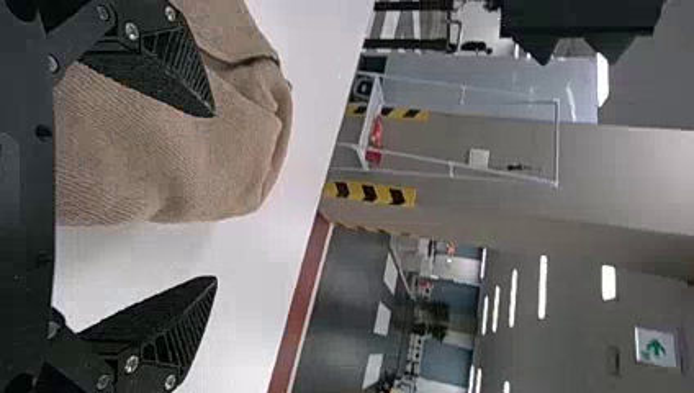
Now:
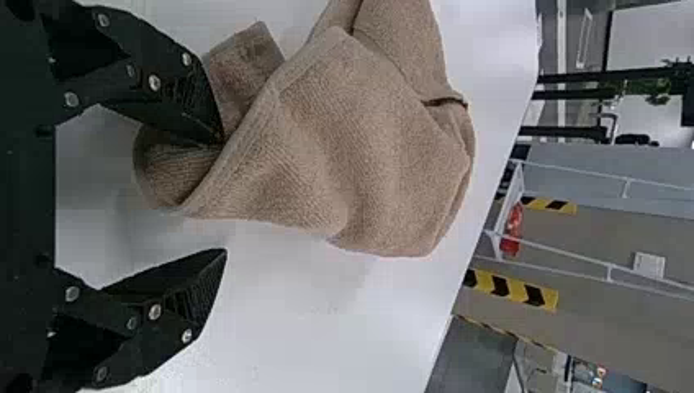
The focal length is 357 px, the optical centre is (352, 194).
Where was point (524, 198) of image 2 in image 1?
[385, 110]
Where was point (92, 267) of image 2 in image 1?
out of view
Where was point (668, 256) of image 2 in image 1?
[491, 149]
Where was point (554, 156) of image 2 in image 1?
[407, 68]
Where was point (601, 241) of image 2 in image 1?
[446, 143]
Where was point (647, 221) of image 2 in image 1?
[478, 122]
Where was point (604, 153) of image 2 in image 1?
[447, 62]
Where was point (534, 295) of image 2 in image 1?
[396, 196]
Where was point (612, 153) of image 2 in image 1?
[454, 62]
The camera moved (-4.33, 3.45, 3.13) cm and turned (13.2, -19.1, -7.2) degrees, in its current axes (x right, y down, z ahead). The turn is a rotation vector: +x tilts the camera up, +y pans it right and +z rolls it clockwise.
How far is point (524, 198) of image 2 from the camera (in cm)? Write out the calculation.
Match in image 1: (385, 110)
Lens distortion: small
Corrected for the turn = (385, 110) rotated by (-13.2, 19.1, 7.2) degrees = (517, 203)
Disparity in x = 517 - 524 = -7 px, too small to triangulate
Depth by eye ~ 241.8 cm
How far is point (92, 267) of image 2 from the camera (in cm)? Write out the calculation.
Match in image 1: out of view, so can't triangulate
Depth by eye ~ 16.5 cm
